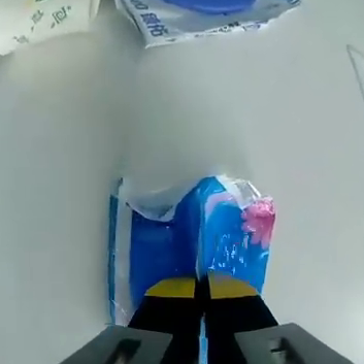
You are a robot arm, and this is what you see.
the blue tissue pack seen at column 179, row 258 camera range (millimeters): 127
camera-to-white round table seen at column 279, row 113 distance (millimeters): 181
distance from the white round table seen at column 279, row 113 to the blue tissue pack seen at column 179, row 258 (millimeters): 154
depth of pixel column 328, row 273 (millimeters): 175
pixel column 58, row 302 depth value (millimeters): 133
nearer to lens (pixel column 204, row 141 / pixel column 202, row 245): pixel column 202, row 245
